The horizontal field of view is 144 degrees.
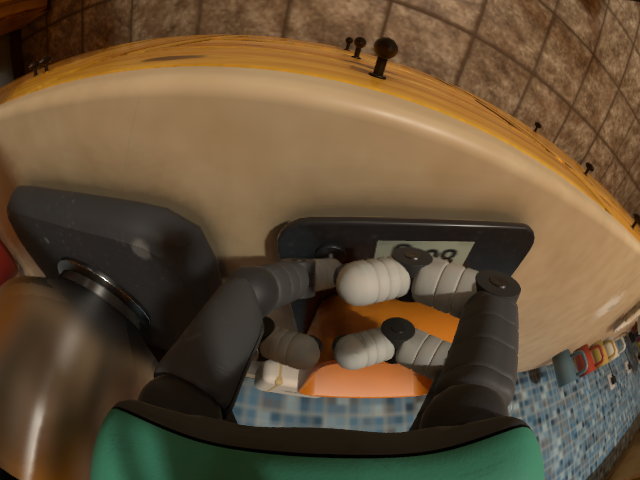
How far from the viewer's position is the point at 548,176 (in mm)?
117

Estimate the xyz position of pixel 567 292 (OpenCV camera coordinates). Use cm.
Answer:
(31.4, 6.7, 21.0)

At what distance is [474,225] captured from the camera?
0.403 ft

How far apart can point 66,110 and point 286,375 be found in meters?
0.371

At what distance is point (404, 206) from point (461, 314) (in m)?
0.082

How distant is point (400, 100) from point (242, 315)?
0.122 metres

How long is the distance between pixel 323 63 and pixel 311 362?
24.1cm

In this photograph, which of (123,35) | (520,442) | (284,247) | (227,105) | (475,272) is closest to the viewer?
(520,442)

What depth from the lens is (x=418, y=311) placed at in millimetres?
164

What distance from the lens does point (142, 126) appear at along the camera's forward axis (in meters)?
0.104

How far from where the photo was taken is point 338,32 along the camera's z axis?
701 millimetres

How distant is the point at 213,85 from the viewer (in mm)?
95

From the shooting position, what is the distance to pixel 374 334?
0.104 meters

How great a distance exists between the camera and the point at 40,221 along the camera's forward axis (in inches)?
4.22

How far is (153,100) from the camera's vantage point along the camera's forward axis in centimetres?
9.5

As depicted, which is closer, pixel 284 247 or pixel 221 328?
pixel 221 328

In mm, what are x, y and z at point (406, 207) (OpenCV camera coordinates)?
(49, -19, 139)

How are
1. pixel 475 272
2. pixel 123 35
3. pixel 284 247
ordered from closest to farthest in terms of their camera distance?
pixel 475 272
pixel 284 247
pixel 123 35

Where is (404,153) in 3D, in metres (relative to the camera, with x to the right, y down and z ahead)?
(0.041, -0.042, 0.115)

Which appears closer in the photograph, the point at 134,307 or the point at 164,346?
the point at 134,307

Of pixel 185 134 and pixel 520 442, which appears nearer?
pixel 520 442

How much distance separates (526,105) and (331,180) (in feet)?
4.208

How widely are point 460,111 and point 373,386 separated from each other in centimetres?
28.6
